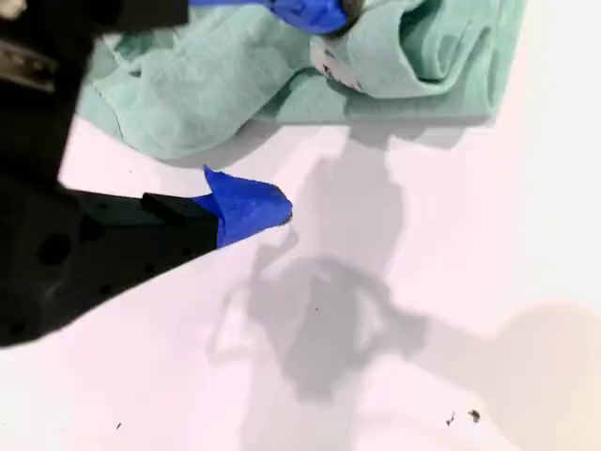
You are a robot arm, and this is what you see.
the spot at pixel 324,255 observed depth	14.0 centimeters
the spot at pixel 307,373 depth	14.3 centimeters
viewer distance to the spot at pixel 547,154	10.3 centimeters
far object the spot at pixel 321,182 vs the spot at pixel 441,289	the spot at pixel 321,182
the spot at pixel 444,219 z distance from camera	11.7 centimeters
